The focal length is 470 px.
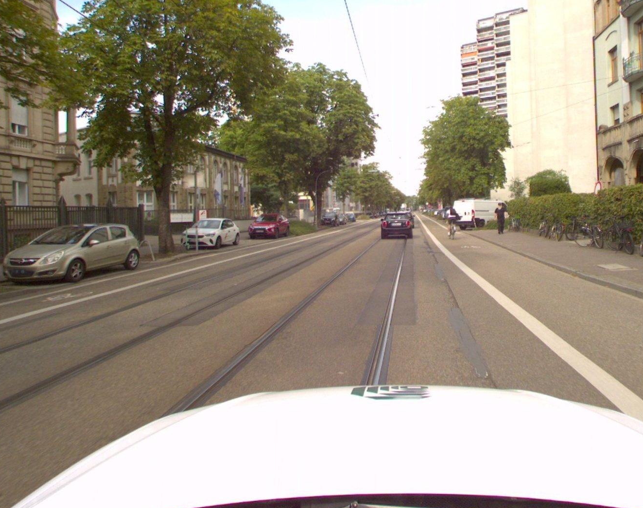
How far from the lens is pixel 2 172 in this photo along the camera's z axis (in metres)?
24.5

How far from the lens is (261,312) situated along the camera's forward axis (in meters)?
7.65

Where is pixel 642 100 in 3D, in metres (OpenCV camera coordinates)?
(16.62, -7.80, 21.83)

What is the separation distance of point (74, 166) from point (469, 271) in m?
26.4

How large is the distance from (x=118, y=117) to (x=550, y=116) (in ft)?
125

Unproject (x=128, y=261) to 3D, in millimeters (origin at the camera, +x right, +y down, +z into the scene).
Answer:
(-5822, 155, 15598)

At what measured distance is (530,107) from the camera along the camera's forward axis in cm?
5385

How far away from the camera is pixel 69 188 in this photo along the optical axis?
4377 cm

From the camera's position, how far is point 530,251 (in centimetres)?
1516

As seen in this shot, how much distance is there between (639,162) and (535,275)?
1732 cm

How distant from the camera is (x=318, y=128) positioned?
4349 cm

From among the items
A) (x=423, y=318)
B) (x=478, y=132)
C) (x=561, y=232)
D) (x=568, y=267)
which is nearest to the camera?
(x=423, y=318)

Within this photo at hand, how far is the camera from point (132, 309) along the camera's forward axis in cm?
857

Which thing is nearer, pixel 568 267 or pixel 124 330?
pixel 124 330

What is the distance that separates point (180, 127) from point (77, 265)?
788cm

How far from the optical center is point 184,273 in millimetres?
13602

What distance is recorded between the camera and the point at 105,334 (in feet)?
22.6

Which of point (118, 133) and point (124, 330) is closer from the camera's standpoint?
point (124, 330)

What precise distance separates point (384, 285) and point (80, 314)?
17.4 feet

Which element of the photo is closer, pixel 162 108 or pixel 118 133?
pixel 162 108

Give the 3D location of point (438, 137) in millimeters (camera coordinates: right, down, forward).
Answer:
(15553, -15085, 59372)

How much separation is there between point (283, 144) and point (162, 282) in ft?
91.2

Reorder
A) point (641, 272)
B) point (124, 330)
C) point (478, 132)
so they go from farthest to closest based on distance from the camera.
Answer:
point (478, 132) > point (641, 272) > point (124, 330)
